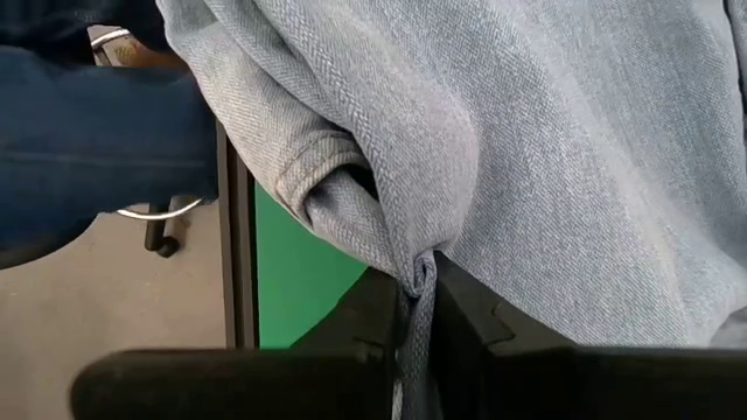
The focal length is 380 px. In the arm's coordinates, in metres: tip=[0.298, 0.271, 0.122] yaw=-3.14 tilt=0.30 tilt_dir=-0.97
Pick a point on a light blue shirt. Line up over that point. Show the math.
Light blue shirt: pixel (402, 263)
Going straight down, the gripper lands at: (423, 224)
Error right in the picture ≈ -0.001 m
Error up in the picture ≈ 0.008 m, ignoring height (the point only appears below the landing spot because of the viewpoint)
Picture right, in the arm's axes = (cos(yaw), sin(yaw)) = (cos(-3.14), sin(-3.14)) = (-1.000, -0.002)
Picture up, in the arm's axes = (-sin(yaw), cos(yaw)) = (0.002, -1.000)
Move = error right · picture right + error up · picture up = -0.001 · (-1.000, -0.002) + 0.008 · (0.002, -1.000) = (0.001, -0.008) m
Target = tip + move = (0.298, 0.271) + (0.001, -0.008) = (0.299, 0.263) m
Distance to move = √(0.001² + (-0.008)²) = 0.008 m
Lined up to begin with (within 0.02 m)? 0.008 < 0.02, so yes
